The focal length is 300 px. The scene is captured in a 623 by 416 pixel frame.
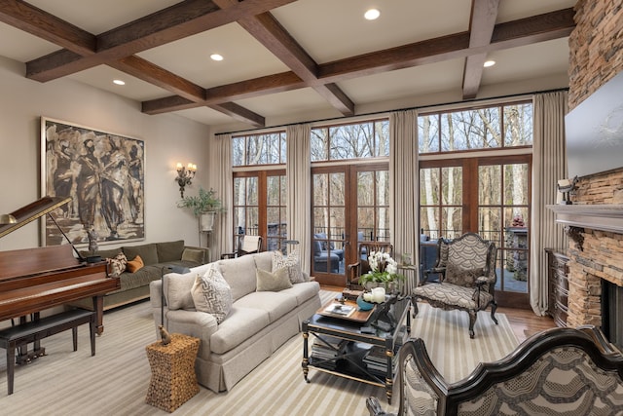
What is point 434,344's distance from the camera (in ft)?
10.9

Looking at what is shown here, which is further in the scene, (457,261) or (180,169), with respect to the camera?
(180,169)

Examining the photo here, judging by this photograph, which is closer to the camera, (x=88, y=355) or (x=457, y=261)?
(x=88, y=355)

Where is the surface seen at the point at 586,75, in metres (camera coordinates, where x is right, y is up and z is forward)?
(2.46, 1.18, 2.70)

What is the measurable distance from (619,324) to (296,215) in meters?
4.53

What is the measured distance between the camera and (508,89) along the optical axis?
14.6ft

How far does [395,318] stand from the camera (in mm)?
2877

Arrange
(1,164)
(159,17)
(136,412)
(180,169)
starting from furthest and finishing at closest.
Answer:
(180,169), (1,164), (159,17), (136,412)

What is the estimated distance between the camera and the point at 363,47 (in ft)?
11.4

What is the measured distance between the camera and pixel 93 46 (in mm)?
3252

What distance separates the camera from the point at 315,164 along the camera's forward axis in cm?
592

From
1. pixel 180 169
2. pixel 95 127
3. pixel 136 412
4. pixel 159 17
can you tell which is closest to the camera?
pixel 136 412

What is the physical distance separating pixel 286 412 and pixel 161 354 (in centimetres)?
104

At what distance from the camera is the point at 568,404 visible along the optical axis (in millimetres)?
962

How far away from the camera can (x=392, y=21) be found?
302 centimetres

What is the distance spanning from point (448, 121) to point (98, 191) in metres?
5.74

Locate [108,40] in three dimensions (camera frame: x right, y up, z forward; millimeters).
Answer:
(-2143, 1768, 3193)

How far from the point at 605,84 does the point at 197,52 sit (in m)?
3.90

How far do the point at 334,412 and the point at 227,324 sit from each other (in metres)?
1.13

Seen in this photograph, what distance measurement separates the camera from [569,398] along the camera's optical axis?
0.96 m

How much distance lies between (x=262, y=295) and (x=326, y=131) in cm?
354

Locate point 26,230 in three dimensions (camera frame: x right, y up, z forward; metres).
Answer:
(-3.74, -0.29, 3.97)

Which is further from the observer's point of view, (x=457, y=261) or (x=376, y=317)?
(x=457, y=261)
